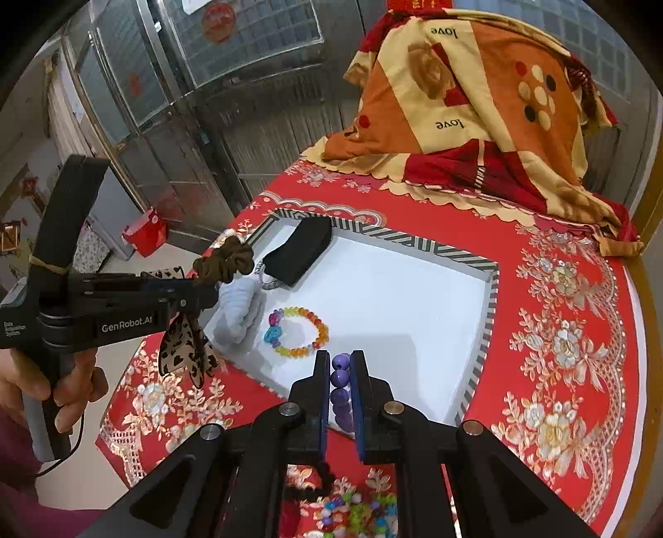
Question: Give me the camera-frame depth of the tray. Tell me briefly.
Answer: Around 23.3 centimetres.

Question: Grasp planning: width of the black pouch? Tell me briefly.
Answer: It measures about 4.7 centimetres.

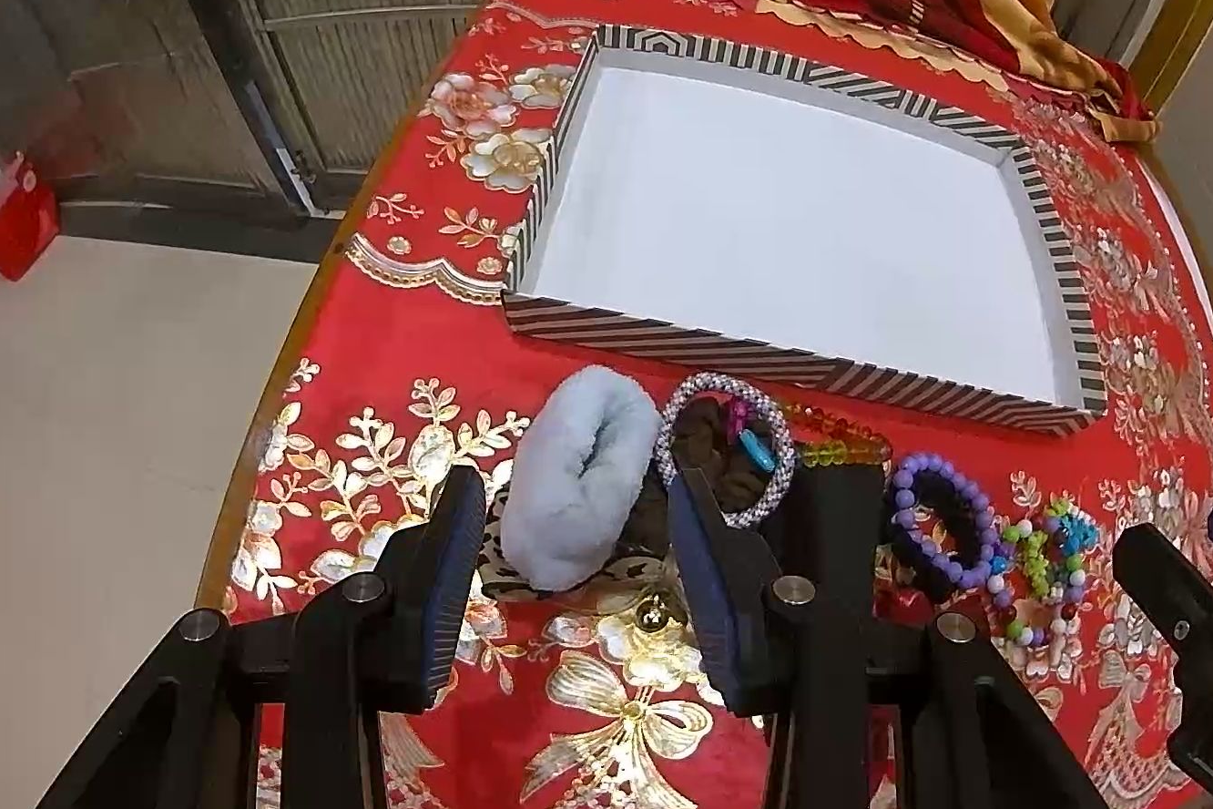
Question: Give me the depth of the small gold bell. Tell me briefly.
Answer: Around 19.9 centimetres.

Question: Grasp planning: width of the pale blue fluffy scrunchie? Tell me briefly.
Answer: It measures about 4.2 centimetres.

